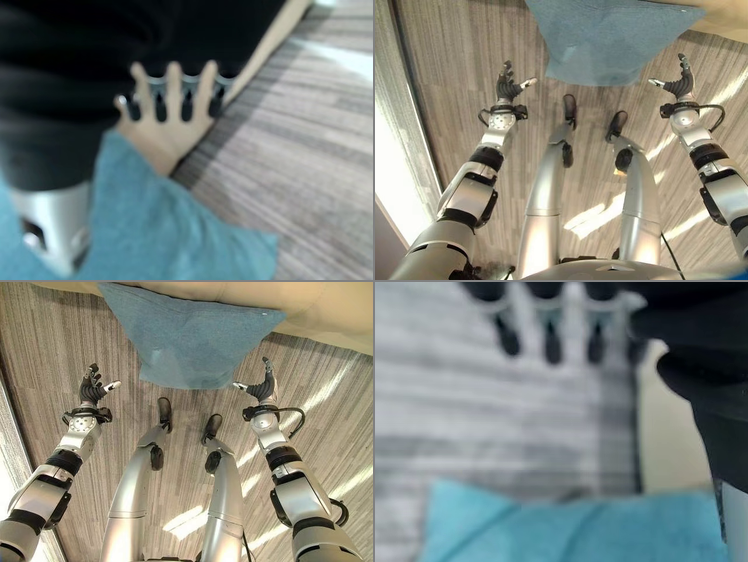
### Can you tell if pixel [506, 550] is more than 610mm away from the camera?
No.

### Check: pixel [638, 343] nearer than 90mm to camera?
No.

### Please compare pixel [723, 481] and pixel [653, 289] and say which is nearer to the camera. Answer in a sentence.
Comparing how far pixel [723, 481] and pixel [653, 289] are from the camera, the nearer is pixel [653, 289].

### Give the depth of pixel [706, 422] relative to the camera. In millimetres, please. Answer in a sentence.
The distance between the lens and pixel [706, 422] is 84mm.

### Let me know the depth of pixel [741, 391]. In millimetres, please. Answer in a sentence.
Relative to the camera, pixel [741, 391] sits at a depth of 64mm.

